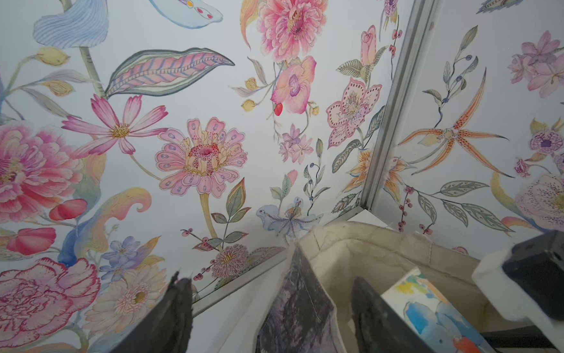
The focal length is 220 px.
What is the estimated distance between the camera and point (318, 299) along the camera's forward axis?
21.2 centimetres

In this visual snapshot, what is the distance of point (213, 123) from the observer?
1.099 ft

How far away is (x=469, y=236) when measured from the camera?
53.6 cm

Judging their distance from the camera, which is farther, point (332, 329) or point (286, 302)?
point (286, 302)

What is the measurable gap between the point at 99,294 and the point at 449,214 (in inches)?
29.25

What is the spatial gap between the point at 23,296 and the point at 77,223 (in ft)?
0.378

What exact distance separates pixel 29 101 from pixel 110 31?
105 mm

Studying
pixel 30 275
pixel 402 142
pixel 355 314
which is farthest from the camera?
pixel 402 142

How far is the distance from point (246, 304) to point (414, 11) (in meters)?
0.676

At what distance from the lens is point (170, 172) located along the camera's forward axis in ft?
1.085

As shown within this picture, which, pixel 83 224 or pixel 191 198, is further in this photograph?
pixel 191 198

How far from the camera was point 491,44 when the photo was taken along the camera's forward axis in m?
0.408

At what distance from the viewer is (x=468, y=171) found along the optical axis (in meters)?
0.498

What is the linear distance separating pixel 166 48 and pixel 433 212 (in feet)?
2.199

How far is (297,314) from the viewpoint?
25.0 centimetres

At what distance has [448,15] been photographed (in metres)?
0.441

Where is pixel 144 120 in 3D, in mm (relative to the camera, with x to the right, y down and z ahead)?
(-182, -70, 277)

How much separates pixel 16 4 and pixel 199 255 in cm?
40.0

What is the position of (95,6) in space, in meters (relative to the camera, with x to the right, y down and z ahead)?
(-0.189, -0.161, 0.205)

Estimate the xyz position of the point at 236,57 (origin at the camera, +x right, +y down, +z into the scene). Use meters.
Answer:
(-0.067, -0.163, 0.307)

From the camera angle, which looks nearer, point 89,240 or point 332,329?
point 332,329

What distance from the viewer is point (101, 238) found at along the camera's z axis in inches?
12.33

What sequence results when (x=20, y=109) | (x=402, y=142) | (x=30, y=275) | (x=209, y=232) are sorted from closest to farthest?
(x=20, y=109) → (x=30, y=275) → (x=209, y=232) → (x=402, y=142)
